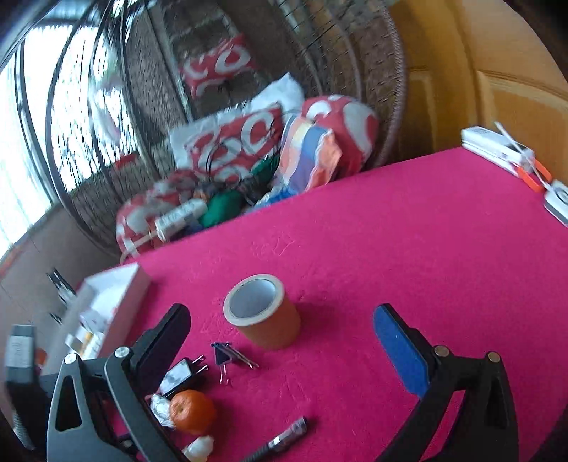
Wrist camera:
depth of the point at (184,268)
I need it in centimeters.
About 32.4 cm from the camera.

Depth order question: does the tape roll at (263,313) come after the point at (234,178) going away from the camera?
no

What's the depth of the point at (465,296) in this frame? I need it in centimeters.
Close to 13.0 cm.

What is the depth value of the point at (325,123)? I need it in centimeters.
32.2 cm or so.

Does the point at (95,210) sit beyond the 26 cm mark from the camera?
yes

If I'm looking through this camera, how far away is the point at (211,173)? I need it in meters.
The camera is 0.703 m from the point at (211,173).

